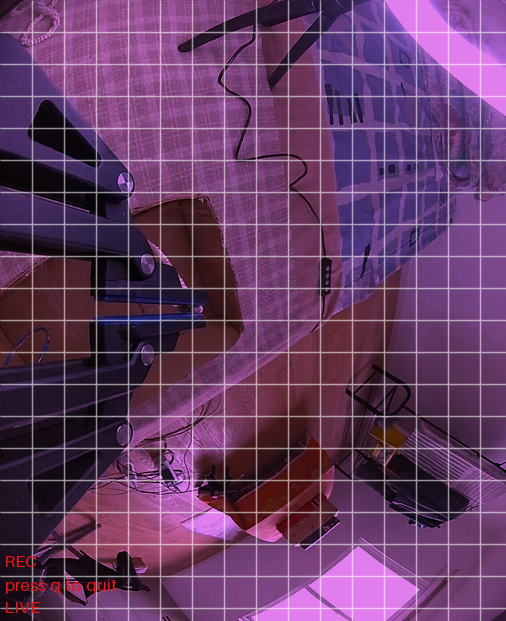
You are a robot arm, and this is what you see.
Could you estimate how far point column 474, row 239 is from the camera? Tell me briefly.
Depth: 36.7 inches.
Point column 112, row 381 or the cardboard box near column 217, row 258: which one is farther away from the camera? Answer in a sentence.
The cardboard box near column 217, row 258 is the more distant one.
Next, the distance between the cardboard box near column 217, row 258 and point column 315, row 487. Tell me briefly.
Best guess: 62.0 inches.
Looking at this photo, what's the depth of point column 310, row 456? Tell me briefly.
Roughly 53.2 inches from the viewpoint.
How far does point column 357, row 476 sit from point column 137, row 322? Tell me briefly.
About 101.1 inches apart.
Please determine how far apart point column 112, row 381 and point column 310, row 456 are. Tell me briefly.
Best guess: 62.8 inches.
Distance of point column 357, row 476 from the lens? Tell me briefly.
Close to 74.6 inches.
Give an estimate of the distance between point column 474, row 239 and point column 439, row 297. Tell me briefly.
Somewhere around 17.8 inches.
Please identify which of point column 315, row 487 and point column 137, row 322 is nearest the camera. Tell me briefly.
Point column 137, row 322.
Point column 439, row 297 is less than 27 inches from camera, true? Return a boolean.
False
